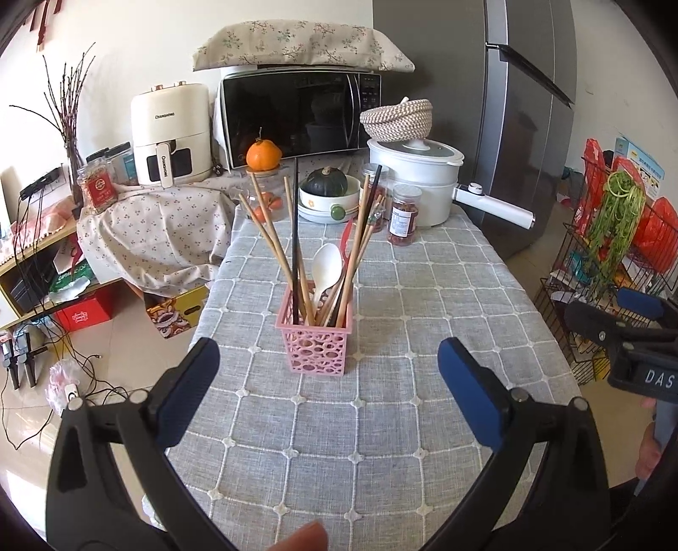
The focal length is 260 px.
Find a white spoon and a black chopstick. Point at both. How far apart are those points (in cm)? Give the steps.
White spoon: pixel (326, 268), depth ≈ 29.2 cm
Black chopstick: pixel (295, 316), depth ≈ 29.6 cm
Difference in the image plane ≈ 6.6 cm
Depth difference = 29.6 - 29.2 = 0.4 cm
Distance = √(difference in the image plane² + depth difference²) = √(6.6² + 0.4²) = 6.6 cm
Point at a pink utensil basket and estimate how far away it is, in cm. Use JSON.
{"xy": [316, 351], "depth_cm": 27.9}
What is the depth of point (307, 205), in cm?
57.9
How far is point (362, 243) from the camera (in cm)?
28.0
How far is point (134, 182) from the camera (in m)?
0.584
